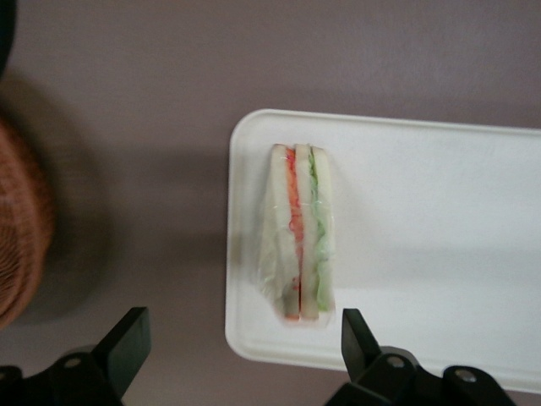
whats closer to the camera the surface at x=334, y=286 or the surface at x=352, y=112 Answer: the surface at x=352, y=112
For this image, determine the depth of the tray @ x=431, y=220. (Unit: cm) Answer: approx. 31 centimetres
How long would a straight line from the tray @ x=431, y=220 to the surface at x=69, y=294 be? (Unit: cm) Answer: approx. 39 centimetres
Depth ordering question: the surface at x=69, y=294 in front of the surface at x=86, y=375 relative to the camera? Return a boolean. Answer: false
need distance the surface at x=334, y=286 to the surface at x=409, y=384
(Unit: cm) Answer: approx. 24 centimetres
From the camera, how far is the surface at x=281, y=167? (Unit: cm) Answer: approx. 29 centimetres
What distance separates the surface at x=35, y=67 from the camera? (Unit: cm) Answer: approx. 30 centimetres
